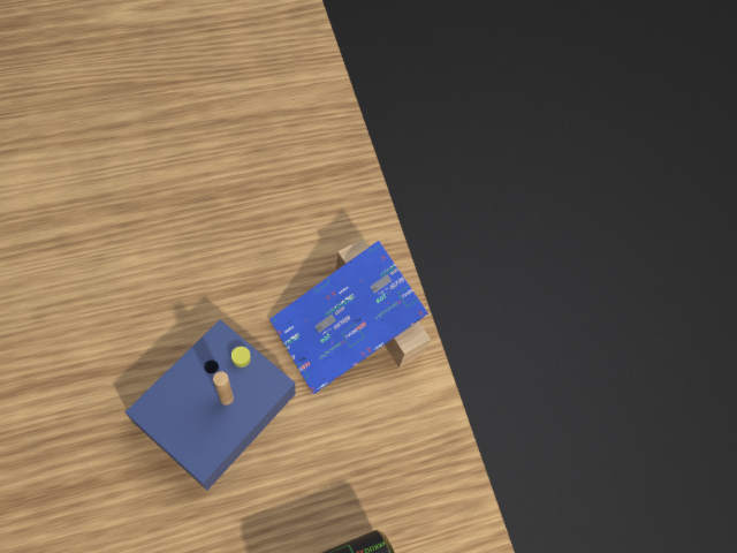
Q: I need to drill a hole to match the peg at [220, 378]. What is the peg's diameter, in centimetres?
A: 1.4
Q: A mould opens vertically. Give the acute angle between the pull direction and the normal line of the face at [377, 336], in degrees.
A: 25
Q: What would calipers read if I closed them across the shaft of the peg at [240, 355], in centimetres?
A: 1.9
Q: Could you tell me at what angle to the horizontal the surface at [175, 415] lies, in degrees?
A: 0
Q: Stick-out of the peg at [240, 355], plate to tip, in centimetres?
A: 1.0
